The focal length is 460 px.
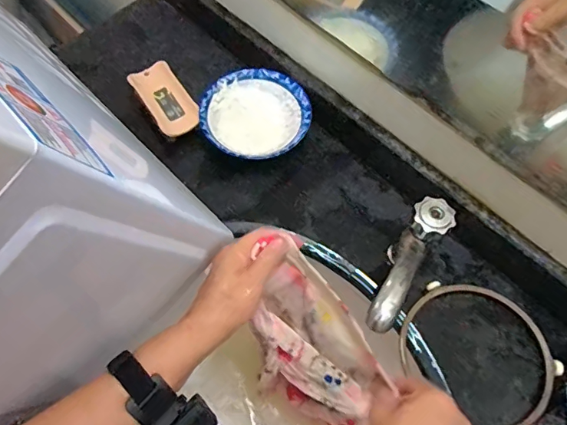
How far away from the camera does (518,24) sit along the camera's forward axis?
1.957 feet

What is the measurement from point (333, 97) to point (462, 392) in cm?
37.1

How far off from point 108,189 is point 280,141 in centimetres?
38.4

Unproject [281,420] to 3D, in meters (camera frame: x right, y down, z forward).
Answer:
(-0.004, 0.256, 0.579)

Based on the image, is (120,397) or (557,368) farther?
(557,368)

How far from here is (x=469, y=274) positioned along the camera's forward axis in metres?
0.57

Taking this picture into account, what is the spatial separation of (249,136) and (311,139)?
0.08 metres

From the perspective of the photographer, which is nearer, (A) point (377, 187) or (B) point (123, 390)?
(B) point (123, 390)

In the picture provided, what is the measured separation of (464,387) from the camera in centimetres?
51.3

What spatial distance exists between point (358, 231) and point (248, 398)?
25.1cm

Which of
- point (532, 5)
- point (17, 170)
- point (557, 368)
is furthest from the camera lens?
point (532, 5)

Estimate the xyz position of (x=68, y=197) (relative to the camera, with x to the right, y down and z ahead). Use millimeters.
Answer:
(-113, -8, 232)

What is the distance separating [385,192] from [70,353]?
0.40m

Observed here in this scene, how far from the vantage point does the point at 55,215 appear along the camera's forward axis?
23.5cm

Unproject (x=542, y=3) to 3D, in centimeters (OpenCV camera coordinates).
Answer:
(31.2, -25.5, 59.7)

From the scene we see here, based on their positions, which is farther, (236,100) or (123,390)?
(236,100)

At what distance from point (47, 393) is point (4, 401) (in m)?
0.04

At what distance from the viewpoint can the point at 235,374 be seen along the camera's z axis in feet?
1.94

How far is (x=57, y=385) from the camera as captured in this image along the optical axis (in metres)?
0.38

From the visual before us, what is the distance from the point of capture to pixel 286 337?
0.47m

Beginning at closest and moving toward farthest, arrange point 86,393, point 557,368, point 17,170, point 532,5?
point 17,170, point 86,393, point 557,368, point 532,5

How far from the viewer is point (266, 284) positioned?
1.535ft

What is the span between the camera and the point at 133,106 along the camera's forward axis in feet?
2.15
